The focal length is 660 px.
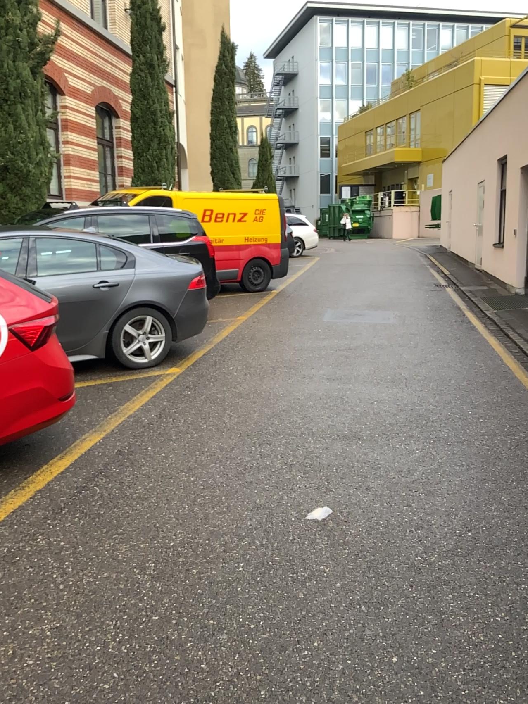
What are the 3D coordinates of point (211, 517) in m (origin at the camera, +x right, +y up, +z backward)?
(-0.27, -0.85, -3.43)

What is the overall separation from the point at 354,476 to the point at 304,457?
0.40m

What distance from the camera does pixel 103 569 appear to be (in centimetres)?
293

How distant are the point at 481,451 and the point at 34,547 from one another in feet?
8.94

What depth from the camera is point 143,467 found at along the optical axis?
4.07 meters

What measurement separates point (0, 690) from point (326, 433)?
2.81m

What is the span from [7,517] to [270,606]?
60.1 inches

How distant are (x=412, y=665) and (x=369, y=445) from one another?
214cm

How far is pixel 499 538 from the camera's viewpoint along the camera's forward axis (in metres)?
3.21

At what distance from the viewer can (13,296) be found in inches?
151

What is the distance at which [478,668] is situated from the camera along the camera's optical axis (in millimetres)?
2325

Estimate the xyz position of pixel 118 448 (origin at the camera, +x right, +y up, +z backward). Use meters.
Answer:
(-0.96, -0.64, -4.37)

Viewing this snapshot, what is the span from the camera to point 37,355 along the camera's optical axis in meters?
3.89

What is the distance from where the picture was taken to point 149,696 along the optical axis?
2.19 m

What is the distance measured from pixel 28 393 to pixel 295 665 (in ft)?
7.42

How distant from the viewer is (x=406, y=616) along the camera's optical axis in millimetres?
2608

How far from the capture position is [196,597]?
8.92 feet

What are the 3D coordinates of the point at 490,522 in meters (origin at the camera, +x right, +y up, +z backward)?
(1.14, -0.86, -3.36)
